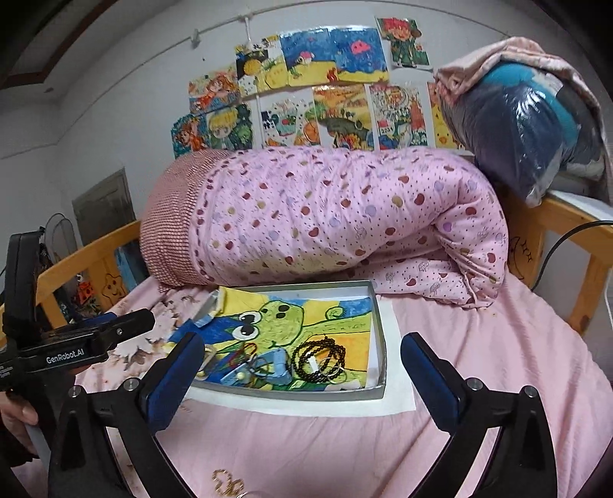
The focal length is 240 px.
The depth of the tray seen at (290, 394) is 27 centimeters.
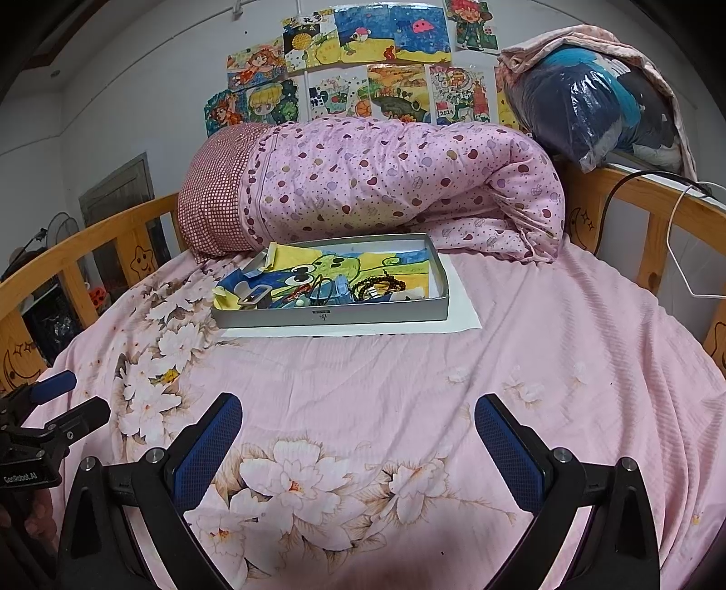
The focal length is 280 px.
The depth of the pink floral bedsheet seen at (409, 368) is 29 centimeters.
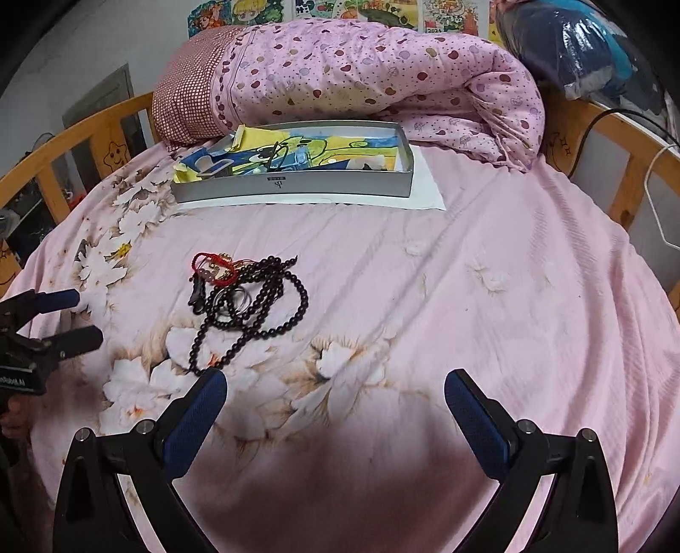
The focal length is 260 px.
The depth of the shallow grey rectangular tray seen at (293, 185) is 30 centimeters.
